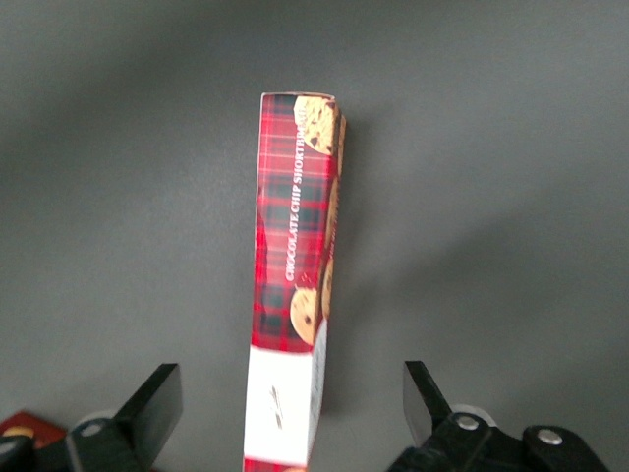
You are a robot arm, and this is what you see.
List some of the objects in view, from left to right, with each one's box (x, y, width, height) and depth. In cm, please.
1. red box: [0, 411, 66, 37], 33.1 cm
2. red plaid cookie box: [244, 93, 102, 379], 20.6 cm

